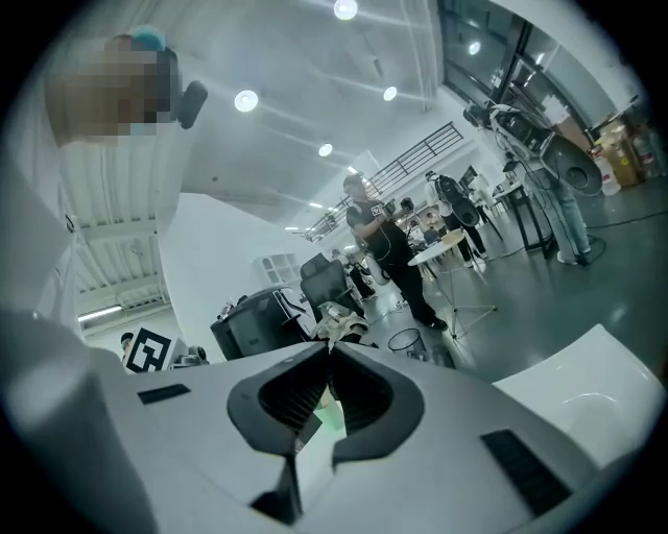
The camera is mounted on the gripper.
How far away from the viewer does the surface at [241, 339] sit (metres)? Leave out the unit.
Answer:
1.257
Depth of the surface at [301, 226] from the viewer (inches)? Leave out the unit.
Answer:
307.3
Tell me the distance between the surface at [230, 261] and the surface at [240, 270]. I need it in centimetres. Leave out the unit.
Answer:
24.9
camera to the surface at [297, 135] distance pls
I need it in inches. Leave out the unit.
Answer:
168.2
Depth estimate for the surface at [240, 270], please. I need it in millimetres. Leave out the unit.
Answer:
2587
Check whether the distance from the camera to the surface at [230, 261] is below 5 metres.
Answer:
yep
